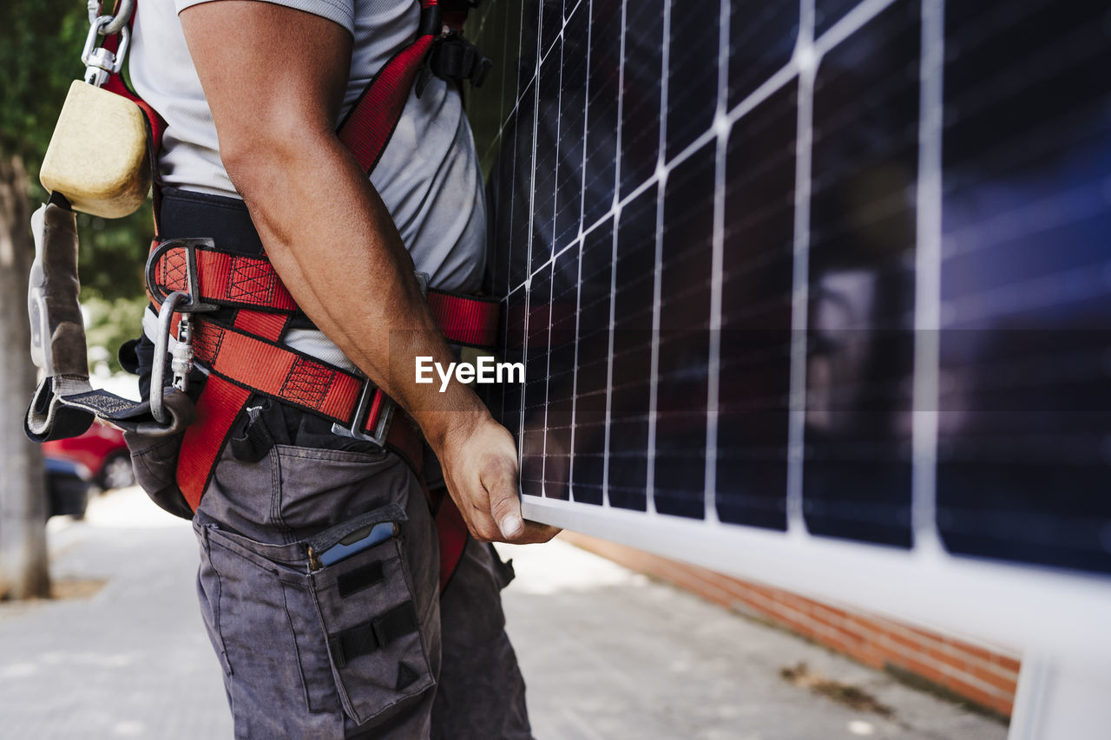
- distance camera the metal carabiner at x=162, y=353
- 80.0 cm
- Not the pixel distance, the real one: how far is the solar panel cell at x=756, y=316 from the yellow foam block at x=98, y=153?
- 53.6 cm
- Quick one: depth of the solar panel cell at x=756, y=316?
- 52.5 cm
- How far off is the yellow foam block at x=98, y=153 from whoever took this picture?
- 85.7 cm
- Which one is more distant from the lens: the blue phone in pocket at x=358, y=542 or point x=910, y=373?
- the blue phone in pocket at x=358, y=542
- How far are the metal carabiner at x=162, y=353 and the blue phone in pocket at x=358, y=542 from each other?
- 17.7 cm
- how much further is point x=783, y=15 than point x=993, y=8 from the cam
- 8.1 cm
